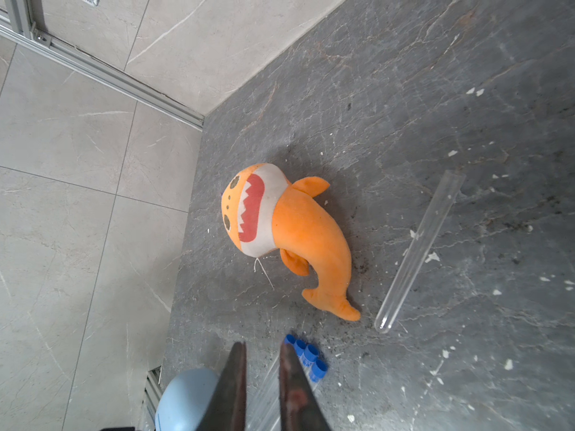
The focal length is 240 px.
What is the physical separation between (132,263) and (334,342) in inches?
22.86

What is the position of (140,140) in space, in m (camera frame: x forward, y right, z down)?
(0.647, -0.417, -0.197)

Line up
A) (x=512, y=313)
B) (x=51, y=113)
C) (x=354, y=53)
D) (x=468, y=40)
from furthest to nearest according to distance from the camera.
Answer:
(x=51, y=113) > (x=354, y=53) > (x=468, y=40) > (x=512, y=313)

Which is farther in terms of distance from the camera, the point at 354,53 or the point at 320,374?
the point at 354,53

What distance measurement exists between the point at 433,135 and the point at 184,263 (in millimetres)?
582

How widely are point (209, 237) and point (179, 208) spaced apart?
0.236 m

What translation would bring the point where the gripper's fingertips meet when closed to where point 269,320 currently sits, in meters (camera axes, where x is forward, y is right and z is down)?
(0.261, -0.020, 0.095)

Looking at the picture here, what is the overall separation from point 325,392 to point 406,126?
0.283m

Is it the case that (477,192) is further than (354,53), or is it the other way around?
(354,53)

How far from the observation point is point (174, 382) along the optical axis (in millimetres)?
358

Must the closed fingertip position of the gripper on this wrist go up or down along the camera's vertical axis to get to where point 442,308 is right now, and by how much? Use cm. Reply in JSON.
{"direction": "down", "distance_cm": 2.2}

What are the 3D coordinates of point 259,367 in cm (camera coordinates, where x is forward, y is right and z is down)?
(35.0, -4.3, 20.8)

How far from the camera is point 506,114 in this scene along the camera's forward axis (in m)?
0.210

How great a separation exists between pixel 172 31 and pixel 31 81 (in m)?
0.355

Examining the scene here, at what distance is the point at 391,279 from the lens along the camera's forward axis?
0.815 ft

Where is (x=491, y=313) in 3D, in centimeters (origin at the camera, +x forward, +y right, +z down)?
(19.3, 15.0, 6.7)

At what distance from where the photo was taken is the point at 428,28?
269 millimetres

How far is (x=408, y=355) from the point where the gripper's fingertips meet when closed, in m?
0.185

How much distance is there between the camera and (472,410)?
0.190 m

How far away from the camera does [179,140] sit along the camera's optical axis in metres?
0.722

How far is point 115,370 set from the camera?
22.56 inches

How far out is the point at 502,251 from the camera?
19.5 cm

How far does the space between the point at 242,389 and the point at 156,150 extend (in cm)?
74.1

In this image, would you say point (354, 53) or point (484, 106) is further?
point (354, 53)

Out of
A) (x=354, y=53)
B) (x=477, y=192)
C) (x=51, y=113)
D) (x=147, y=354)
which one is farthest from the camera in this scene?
(x=147, y=354)

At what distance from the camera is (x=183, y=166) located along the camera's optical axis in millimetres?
727

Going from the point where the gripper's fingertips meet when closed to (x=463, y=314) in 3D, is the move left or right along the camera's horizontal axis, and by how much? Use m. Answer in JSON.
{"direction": "right", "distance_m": 0.146}
